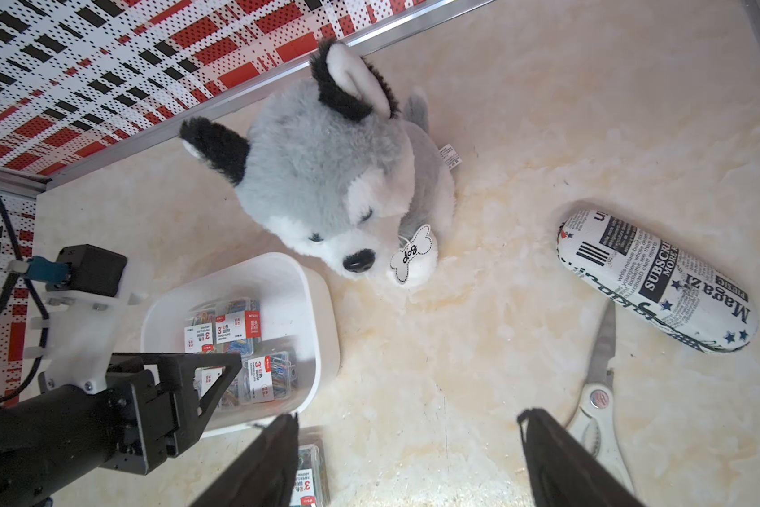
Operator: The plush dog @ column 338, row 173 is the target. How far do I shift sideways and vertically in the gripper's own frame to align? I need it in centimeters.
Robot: Left 3.9 centimeters, then up 5.7 centimeters
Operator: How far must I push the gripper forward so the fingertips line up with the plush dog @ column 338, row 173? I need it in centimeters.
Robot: ~10.1 centimeters
